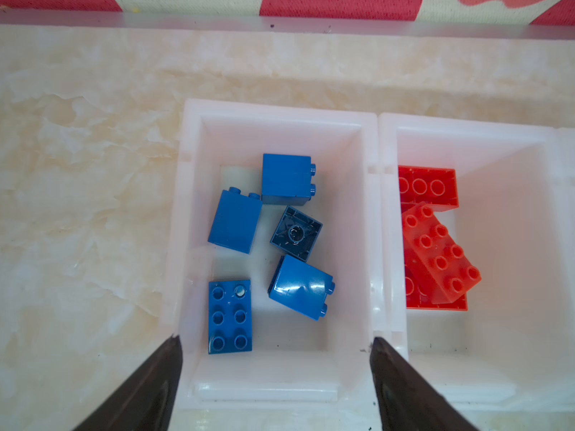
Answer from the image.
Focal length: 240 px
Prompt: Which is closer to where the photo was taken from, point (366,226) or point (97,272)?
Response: point (366,226)

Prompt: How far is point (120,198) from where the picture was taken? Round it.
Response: 20 cm

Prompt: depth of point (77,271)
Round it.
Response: 19 cm

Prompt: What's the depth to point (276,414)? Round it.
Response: 19 cm

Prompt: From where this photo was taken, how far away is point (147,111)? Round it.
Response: 22 cm

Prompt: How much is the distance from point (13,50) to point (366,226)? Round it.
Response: 35 cm

